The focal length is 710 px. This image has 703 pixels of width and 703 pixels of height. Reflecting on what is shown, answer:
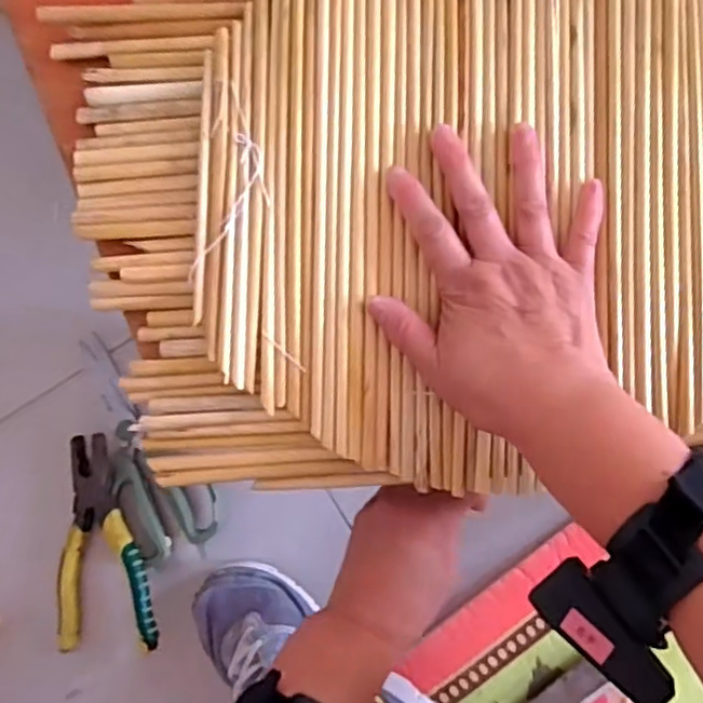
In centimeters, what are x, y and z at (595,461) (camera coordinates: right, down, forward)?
(11.1, 5.0, 31.1)

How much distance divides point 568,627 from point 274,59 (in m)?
0.33

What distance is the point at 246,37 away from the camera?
0.40 metres

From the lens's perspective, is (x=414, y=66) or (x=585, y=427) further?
(x=414, y=66)

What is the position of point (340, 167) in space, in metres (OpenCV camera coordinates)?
(-0.005, -0.102, 0.392)

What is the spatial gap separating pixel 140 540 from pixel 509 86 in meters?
0.50

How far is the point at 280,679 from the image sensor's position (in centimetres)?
38.7

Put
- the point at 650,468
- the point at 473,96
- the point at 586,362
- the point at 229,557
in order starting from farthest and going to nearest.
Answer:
the point at 229,557, the point at 473,96, the point at 586,362, the point at 650,468

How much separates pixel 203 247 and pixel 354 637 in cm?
23.2

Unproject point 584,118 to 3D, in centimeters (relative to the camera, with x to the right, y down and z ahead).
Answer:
(12.9, -12.9, 37.4)

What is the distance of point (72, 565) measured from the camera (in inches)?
26.61

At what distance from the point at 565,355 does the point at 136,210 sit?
9.92 inches

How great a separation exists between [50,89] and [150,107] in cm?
6.7

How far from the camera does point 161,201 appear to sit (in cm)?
41.4

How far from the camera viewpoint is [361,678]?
401 millimetres

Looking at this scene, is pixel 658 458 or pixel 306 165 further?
pixel 306 165

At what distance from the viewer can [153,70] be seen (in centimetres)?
41.3

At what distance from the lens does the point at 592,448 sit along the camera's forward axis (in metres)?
0.31

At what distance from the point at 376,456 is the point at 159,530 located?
338 mm

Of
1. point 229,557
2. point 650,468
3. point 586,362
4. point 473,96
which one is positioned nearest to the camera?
point 650,468

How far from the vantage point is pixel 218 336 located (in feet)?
1.30

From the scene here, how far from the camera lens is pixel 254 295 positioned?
1.308 ft
